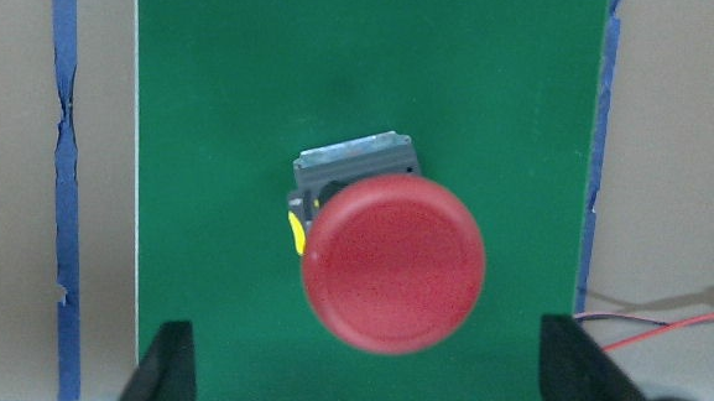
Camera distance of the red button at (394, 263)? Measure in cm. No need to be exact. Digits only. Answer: 14
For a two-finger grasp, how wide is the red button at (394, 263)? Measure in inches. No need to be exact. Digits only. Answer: 2
